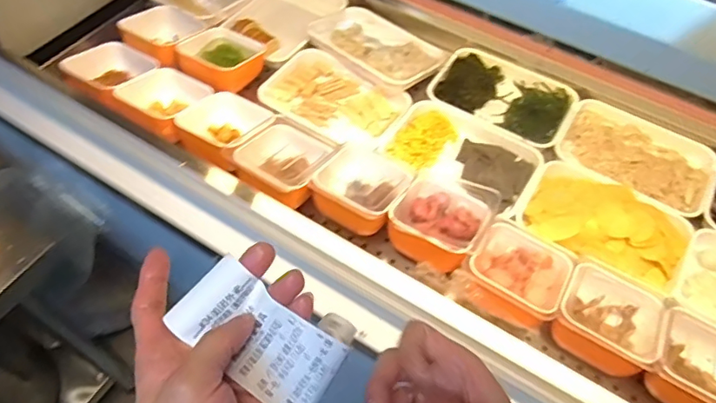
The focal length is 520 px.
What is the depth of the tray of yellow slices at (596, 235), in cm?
97.3
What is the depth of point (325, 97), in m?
1.103
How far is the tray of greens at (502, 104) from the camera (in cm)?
116.4
